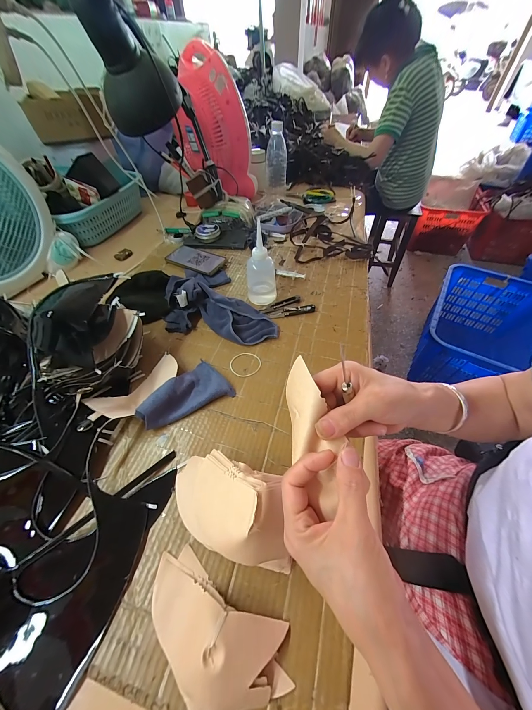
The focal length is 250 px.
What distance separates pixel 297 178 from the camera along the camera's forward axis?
3.299ft

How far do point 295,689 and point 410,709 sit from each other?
0.154 meters

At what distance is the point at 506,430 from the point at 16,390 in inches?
26.05

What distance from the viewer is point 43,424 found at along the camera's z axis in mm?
344

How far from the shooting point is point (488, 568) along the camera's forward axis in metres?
0.227

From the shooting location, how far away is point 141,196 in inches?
37.05

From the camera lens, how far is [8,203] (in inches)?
22.19

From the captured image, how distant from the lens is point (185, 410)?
406 mm

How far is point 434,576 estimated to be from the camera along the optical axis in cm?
26.6

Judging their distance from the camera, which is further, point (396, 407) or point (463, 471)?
point (463, 471)

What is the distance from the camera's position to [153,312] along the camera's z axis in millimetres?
543

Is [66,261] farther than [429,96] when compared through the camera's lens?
No

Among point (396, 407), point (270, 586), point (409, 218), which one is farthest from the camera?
point (409, 218)

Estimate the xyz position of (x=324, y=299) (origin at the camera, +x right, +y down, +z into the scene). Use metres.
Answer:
(0.131, -0.124, 0.563)

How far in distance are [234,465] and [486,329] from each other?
175.7 centimetres

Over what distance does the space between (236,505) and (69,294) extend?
363 millimetres

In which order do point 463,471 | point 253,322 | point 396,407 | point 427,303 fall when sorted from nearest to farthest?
point 396,407 → point 463,471 → point 253,322 → point 427,303

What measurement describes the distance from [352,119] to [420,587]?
254.9cm

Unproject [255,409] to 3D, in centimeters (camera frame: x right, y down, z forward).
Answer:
(-1.7, 8.9, 41.2)

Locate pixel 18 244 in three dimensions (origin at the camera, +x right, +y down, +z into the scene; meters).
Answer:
(-0.575, -0.256, 0.582)

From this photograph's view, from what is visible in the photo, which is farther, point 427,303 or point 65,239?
point 427,303

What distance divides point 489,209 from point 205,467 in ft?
8.062

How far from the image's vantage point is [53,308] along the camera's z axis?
33.6cm
